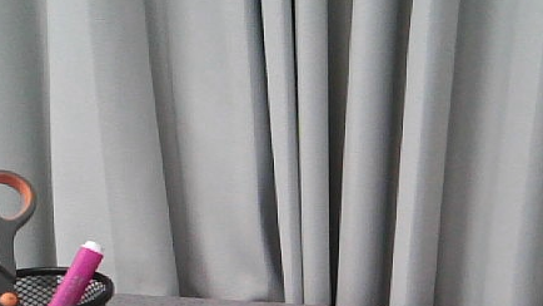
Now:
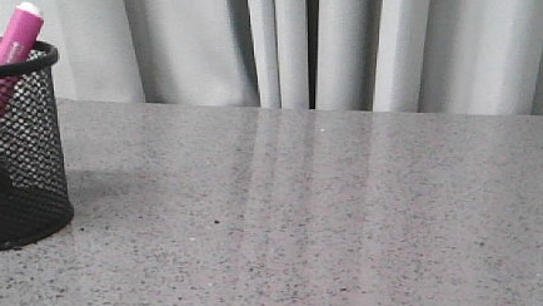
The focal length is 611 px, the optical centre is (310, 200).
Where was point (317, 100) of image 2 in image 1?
[337, 297]
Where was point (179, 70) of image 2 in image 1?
[212, 265]
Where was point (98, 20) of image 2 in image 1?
[144, 224]
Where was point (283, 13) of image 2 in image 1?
[308, 220]
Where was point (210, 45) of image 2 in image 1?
[242, 244]
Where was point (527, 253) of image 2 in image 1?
out of view
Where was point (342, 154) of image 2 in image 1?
out of view
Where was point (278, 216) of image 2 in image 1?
out of view
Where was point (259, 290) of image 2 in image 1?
out of view
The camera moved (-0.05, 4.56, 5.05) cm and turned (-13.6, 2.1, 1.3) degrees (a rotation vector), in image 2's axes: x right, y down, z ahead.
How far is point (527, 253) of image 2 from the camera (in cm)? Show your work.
In image 1: out of view, so can't triangulate
Estimated depth ≈ 34.5 cm
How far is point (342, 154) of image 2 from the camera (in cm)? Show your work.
In image 1: out of view, so can't triangulate
Estimated depth ≈ 48.9 cm
